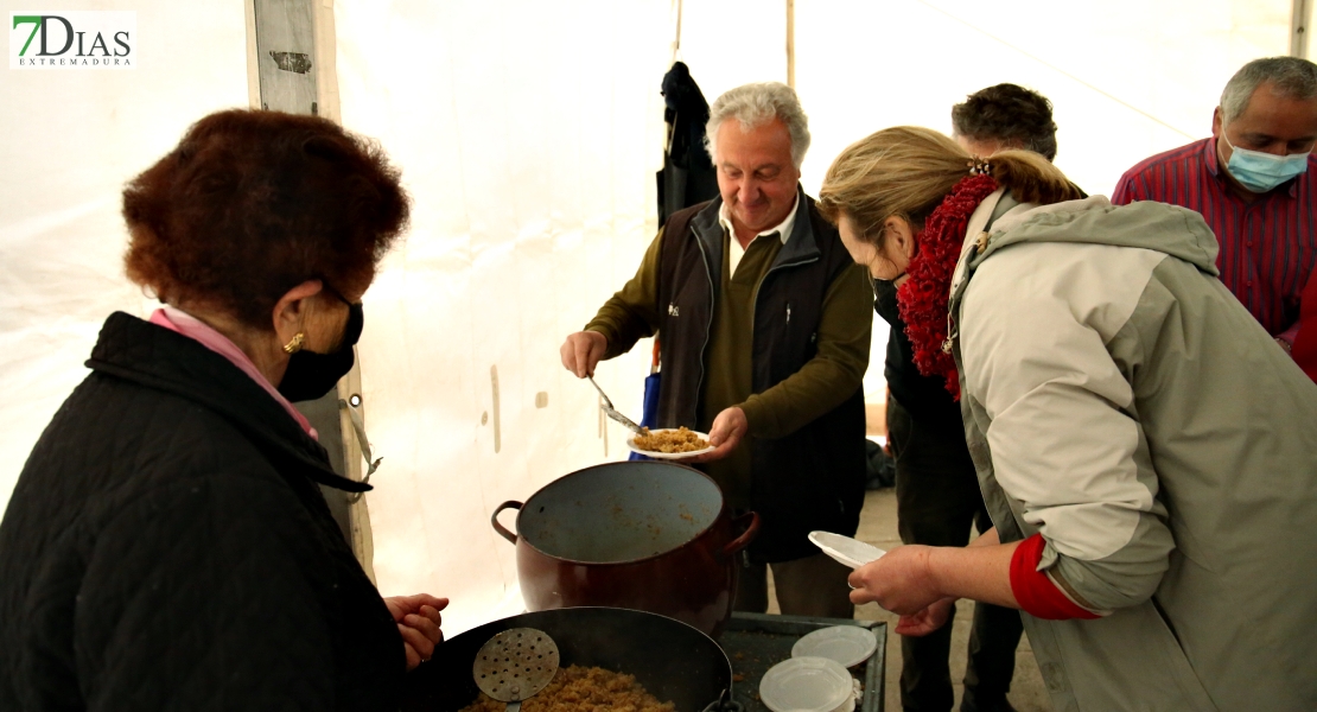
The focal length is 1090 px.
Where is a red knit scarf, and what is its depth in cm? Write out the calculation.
Pixel: (936, 279)
Opposite edges: (921, 372), (960, 179)
Size in pixels = √((960 - 921)² + (372 - 179)²) = 197 px
Physical size ≈ 31.3 cm
Distance from the camera = focal length × physical size / size in pixels = 1090 × 31.3 / 197 = 173.2 cm
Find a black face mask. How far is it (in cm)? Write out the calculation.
Pixel: (322, 366)
Opposite edges: (288, 399), (363, 317)
Size in pixels = √((363 - 288)² + (399 - 317)²) = 111 px
Physical size ≈ 15.6 cm
Distance from the camera = focal length × physical size / size in pixels = 1090 × 15.6 / 111 = 153.2 cm
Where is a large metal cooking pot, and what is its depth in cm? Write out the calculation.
Pixel: (630, 542)
Opposite edges: (495, 529), (743, 547)
Size in pixels = √((743 - 495)² + (547 - 529)²) = 249 px
Physical size ≈ 46.5 cm
Distance from the camera = focal length × physical size / size in pixels = 1090 × 46.5 / 249 = 203.6 cm
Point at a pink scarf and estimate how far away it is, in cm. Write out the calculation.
Pixel: (228, 353)
Opposite edges: (165, 306), (319, 433)
Size in pixels = √((319 - 165)² + (433 - 306)²) = 200 px
Physical size ≈ 24.2 cm
Distance from the camera = focal length × physical size / size in pixels = 1090 × 24.2 / 200 = 131.9 cm
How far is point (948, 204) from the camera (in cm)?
172.3
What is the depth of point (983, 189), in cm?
171.4
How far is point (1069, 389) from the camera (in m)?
1.467
